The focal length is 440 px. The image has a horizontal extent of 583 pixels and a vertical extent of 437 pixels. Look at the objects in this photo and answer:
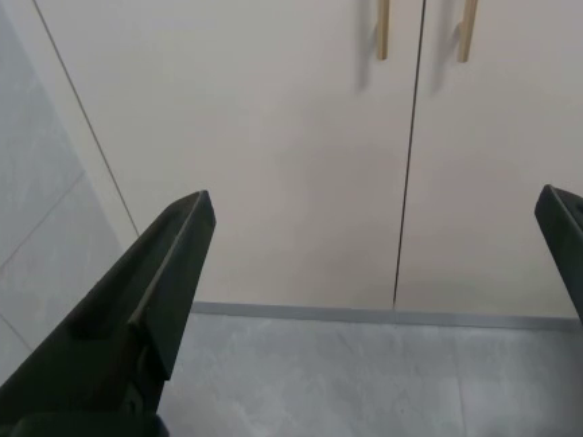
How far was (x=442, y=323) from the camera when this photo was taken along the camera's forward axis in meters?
0.861

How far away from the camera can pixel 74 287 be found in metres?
0.648

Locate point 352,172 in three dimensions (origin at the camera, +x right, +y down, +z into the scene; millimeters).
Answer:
(81, -61, 584)

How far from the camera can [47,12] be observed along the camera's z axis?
50.6 centimetres

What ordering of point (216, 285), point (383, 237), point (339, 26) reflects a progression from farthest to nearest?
1. point (216, 285)
2. point (383, 237)
3. point (339, 26)

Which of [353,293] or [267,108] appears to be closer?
[267,108]

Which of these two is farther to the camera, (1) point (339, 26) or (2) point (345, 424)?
(2) point (345, 424)

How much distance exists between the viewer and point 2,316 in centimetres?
52.9

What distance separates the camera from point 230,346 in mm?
903

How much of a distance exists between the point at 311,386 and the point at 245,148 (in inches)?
18.79

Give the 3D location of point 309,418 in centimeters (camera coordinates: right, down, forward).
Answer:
(3.2, 35.5, 77.7)

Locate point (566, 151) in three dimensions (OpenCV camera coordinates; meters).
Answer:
(0.336, -0.083, 0.505)

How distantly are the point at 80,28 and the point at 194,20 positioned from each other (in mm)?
131

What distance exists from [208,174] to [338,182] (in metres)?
0.179

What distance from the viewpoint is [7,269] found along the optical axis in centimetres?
53.4

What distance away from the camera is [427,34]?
1.462 feet

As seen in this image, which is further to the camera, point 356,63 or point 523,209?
point 523,209

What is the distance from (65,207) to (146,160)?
0.396 feet

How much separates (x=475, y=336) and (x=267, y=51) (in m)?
0.675

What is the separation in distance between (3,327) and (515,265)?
2.230 feet

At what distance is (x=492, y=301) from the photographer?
72.3 cm

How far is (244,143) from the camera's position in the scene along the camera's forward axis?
0.579m

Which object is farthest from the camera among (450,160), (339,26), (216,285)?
(216,285)
